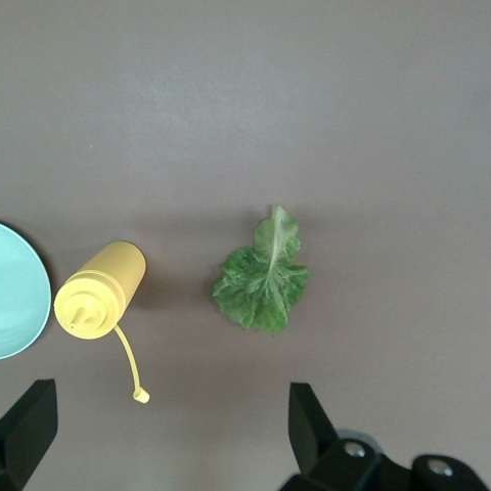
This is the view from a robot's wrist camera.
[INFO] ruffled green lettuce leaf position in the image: (264, 277)
